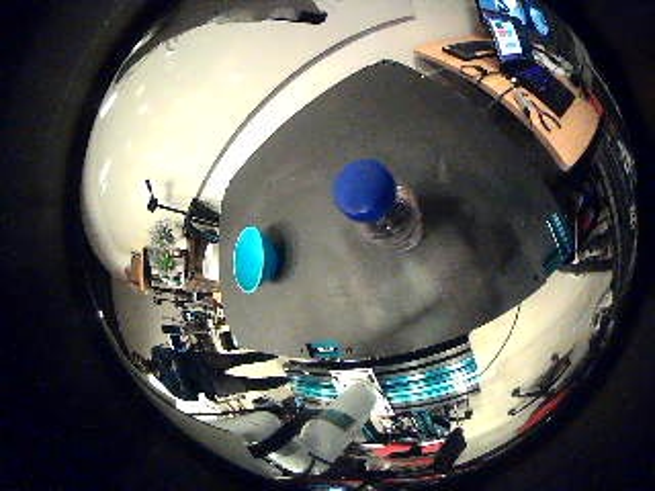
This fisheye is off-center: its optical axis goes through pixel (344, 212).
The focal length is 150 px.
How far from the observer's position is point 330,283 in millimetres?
304

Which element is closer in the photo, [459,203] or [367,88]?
[459,203]

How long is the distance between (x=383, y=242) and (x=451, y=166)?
0.724ft

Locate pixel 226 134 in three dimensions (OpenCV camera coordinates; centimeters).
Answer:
(-69.2, -37.4, 61.2)

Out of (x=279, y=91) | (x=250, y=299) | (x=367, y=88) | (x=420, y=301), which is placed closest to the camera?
(x=420, y=301)

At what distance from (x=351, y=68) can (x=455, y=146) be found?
2.124ft

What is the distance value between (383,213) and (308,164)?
0.433m

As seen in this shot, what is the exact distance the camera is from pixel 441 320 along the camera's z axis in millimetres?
194

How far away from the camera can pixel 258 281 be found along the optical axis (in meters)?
0.299

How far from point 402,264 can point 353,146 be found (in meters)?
0.315

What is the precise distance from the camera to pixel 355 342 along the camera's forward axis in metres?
0.238

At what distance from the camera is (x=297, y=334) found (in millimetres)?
296

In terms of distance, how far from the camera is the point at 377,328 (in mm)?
232

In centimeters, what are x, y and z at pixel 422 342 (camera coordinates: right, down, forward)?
(10.7, 22.8, 19.1)

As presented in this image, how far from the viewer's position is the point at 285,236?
0.414 metres

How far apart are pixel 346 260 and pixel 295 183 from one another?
0.302 m

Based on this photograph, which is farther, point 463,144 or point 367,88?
point 367,88

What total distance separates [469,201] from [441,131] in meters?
0.168

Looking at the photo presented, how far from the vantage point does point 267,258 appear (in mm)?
327

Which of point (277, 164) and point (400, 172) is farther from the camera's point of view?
point (277, 164)

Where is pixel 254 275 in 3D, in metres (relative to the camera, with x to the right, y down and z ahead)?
(-0.306, 0.208, 0.384)

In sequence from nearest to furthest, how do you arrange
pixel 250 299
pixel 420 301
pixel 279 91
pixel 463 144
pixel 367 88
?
pixel 420 301 < pixel 463 144 < pixel 250 299 < pixel 367 88 < pixel 279 91

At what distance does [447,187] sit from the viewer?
259 millimetres
